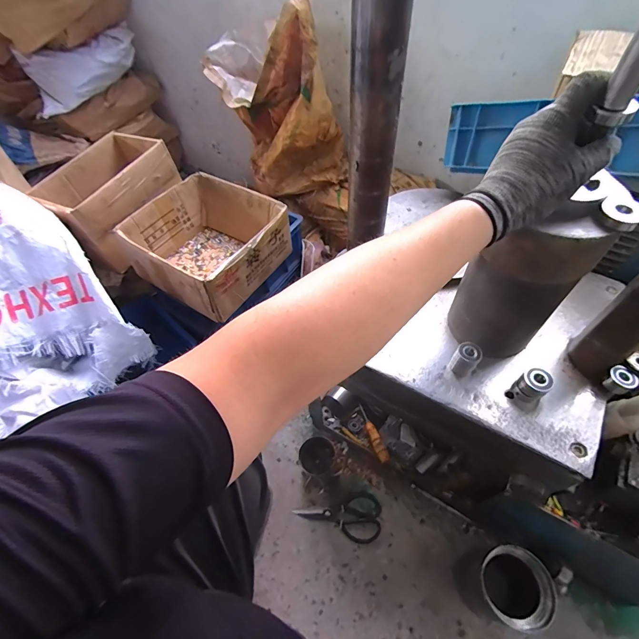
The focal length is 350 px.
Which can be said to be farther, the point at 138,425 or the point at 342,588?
the point at 342,588

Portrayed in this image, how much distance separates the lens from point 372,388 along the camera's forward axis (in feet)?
2.04

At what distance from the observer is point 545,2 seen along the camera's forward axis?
0.73m

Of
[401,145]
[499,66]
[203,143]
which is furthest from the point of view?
[203,143]

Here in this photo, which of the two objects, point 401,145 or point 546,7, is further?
point 401,145

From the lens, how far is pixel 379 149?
479 millimetres

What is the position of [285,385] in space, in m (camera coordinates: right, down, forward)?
(-0.024, 0.047, 0.251)

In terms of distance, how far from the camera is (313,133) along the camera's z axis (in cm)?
105.8

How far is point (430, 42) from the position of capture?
915 mm

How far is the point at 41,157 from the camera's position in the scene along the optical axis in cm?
122.8

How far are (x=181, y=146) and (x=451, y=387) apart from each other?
5.452ft

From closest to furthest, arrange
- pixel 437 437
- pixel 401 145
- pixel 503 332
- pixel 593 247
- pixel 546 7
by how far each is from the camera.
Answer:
pixel 593 247 < pixel 503 332 < pixel 437 437 < pixel 546 7 < pixel 401 145

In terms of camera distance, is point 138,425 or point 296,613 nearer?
point 138,425

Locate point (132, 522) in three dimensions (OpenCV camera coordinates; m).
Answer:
(-0.101, 0.109, 0.191)

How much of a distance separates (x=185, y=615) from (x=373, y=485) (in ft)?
2.15

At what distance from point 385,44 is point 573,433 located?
0.55 m

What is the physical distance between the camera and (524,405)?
518 mm

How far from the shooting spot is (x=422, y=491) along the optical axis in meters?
0.86

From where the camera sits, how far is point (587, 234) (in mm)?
356

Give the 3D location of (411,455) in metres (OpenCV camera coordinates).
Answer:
(0.224, 0.332, 0.861)

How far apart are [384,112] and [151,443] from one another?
43.7cm

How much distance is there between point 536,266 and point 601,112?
0.15 meters

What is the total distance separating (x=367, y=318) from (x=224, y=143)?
1519 mm
